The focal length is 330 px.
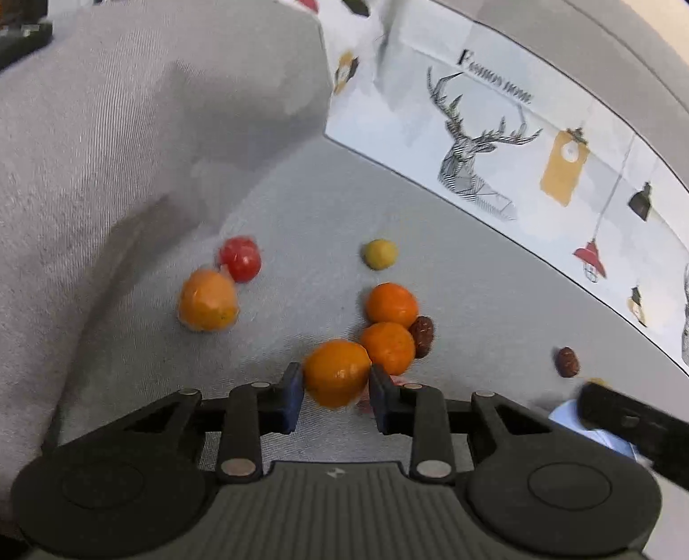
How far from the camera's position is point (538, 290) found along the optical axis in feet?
1.108

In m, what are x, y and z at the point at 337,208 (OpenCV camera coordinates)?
(-0.007, -0.068, 0.311)

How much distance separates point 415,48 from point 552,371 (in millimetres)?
453

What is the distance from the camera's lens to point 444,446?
67mm

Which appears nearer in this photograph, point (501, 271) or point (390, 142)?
point (501, 271)

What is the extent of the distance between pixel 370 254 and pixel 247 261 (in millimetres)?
100

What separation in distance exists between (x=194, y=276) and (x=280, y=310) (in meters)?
0.067

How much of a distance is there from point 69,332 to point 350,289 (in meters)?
0.197

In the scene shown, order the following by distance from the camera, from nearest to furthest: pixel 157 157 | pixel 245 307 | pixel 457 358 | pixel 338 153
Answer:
1. pixel 157 157
2. pixel 245 307
3. pixel 457 358
4. pixel 338 153

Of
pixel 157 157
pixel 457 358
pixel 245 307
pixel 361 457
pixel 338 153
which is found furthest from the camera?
pixel 338 153

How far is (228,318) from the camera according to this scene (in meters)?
0.195

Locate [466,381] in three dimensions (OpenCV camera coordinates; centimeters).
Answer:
(9.6, 7.9, 24.1)

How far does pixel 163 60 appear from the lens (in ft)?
0.406

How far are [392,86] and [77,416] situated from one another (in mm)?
518

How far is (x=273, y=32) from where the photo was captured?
21.2 cm

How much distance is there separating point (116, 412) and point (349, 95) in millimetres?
434

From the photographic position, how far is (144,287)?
0.654ft

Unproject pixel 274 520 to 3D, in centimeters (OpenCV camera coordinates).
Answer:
(-1.2, 4.1, 4.5)

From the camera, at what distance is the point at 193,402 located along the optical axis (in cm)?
8.5

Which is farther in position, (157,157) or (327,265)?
(327,265)

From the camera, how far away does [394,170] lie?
0.382m

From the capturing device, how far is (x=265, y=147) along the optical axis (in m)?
0.265

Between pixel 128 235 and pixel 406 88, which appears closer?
pixel 128 235
